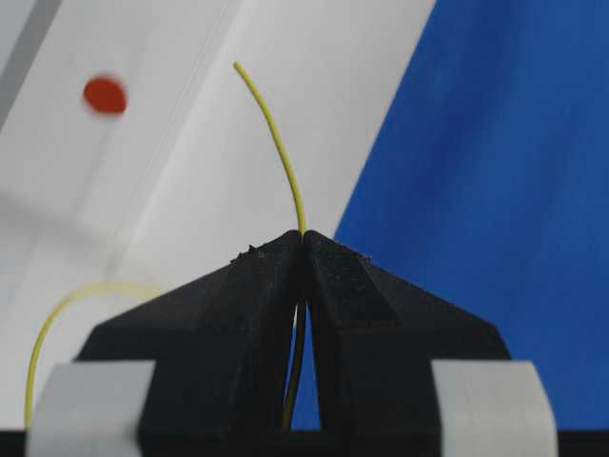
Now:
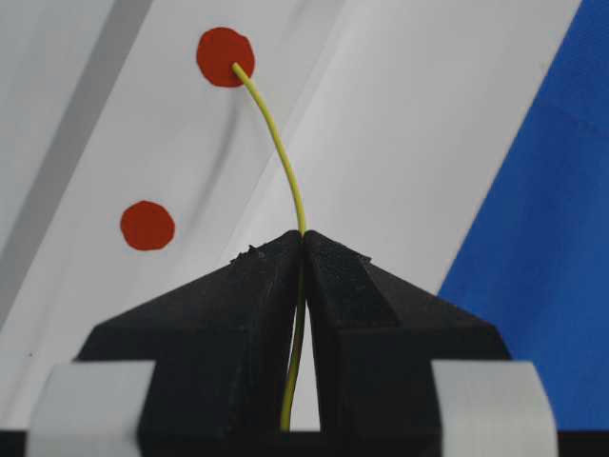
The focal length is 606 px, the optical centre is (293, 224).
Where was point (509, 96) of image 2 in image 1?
out of view
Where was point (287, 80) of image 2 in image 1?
out of view
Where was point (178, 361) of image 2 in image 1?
on the gripper
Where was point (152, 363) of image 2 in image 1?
on the gripper
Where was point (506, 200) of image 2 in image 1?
out of view
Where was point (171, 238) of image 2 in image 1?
out of view
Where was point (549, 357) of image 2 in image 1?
[505, 136]
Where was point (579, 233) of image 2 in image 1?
[522, 26]
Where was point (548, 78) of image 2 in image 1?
out of view
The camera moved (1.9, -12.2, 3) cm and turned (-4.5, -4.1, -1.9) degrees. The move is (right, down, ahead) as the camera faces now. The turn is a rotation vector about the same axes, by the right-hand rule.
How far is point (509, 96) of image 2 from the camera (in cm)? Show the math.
Match in image 1: out of view, so can't triangulate
Depth by eye ≈ 23.0 cm
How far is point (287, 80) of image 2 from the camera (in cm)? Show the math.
Match in image 1: out of view, so can't triangulate
Depth by eye ≈ 19.7 cm
